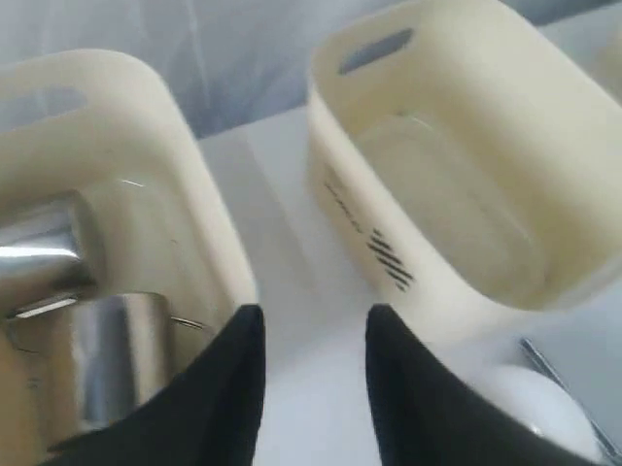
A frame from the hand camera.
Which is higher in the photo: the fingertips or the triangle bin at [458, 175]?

the triangle bin at [458, 175]

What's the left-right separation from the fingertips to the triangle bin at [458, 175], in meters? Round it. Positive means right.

0.15

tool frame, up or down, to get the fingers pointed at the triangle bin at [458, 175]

down

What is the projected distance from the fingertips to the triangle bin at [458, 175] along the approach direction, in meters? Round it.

0.36

